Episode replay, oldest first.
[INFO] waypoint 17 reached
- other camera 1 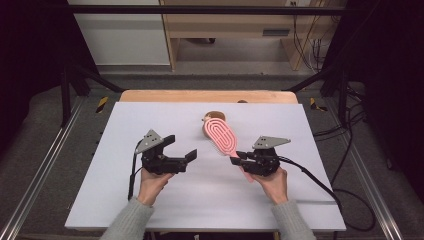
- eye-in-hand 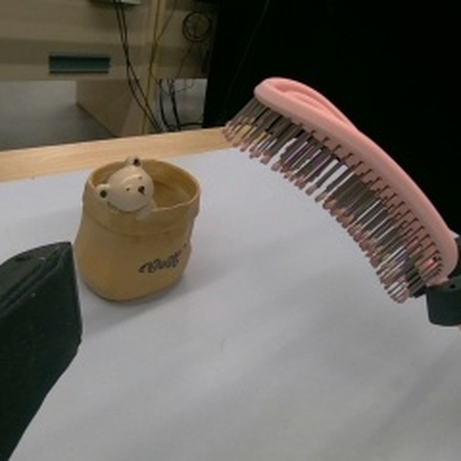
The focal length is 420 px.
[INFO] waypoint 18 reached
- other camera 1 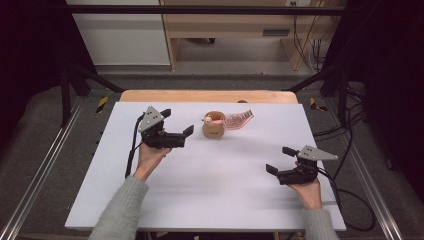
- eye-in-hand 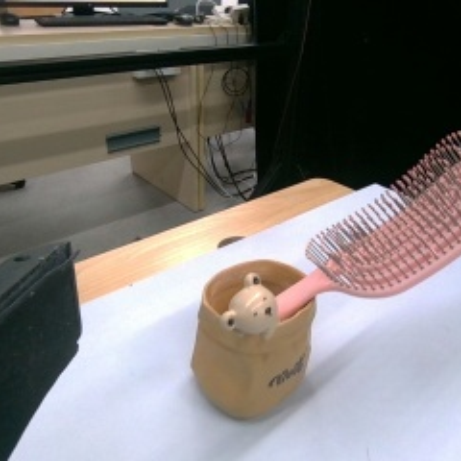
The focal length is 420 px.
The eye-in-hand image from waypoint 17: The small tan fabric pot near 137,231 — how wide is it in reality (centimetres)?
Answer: Approximately 7 centimeters.
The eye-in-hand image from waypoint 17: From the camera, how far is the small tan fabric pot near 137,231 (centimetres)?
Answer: The camera is 26 centimeters from the small tan fabric pot near 137,231.
